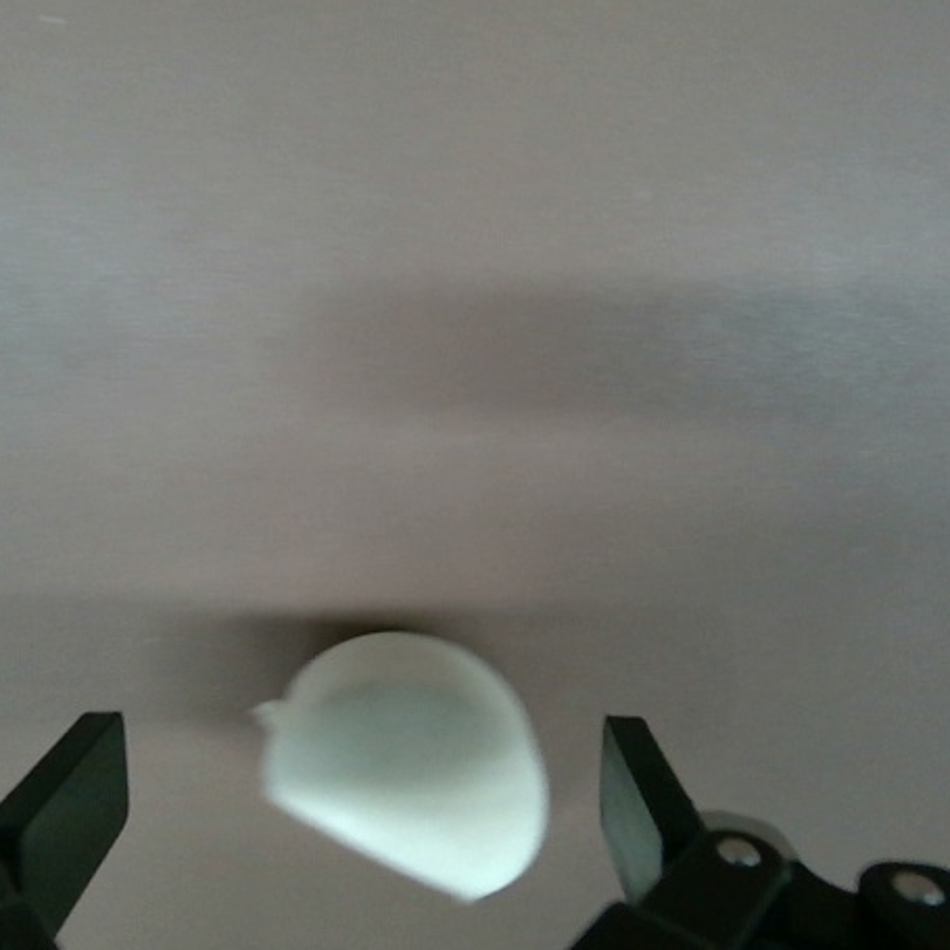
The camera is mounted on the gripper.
Q: How far ahead along the tool axis is the bun at (x=410, y=763) from the TCP? (Unit: mm)
A: 7 mm
Q: Relative to my fingertips, how far to the side is the bun at (x=410, y=763)? (Unit: mm)
A: right: 10 mm
